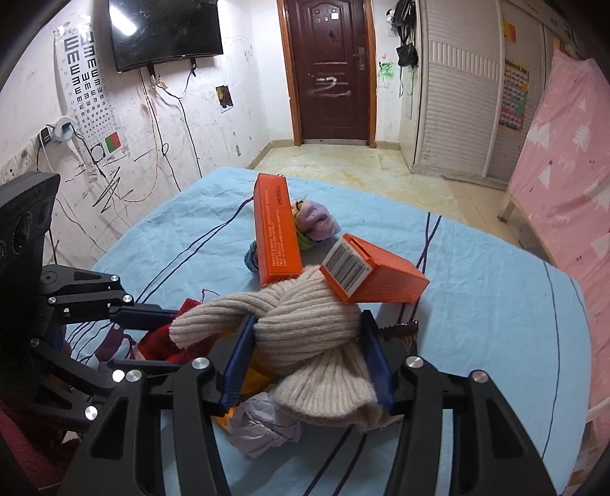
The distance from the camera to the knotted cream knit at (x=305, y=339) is 10.1 cm.
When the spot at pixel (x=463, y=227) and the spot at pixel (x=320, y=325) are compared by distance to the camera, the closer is the spot at pixel (x=320, y=325).
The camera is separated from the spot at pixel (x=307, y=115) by 218.7 cm.
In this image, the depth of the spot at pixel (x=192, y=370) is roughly 6.9 cm.
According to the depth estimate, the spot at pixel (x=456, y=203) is 149.6 cm from the camera.
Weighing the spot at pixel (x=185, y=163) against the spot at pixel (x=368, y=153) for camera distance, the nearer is the spot at pixel (x=185, y=163).
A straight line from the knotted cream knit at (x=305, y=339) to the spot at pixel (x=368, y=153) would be 242.1 cm long.
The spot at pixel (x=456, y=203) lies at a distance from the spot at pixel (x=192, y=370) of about 192.1 cm.
